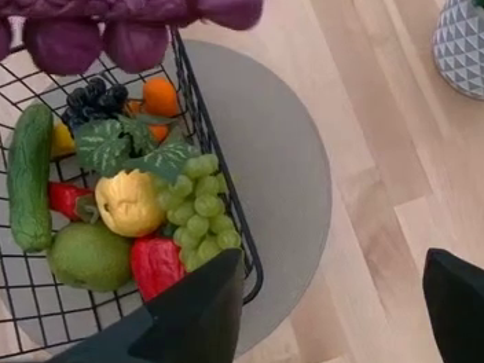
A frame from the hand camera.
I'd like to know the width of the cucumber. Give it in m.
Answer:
The estimated width of the cucumber is 0.035 metres.
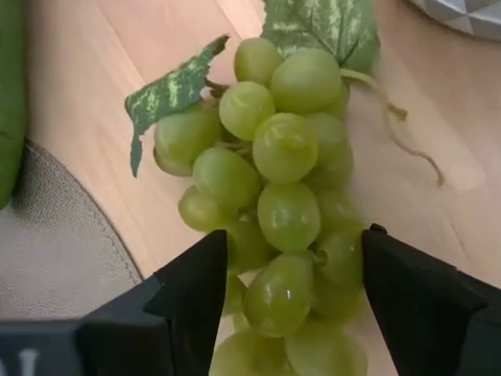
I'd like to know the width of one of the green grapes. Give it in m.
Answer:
The estimated width of one of the green grapes is 0.017 metres.
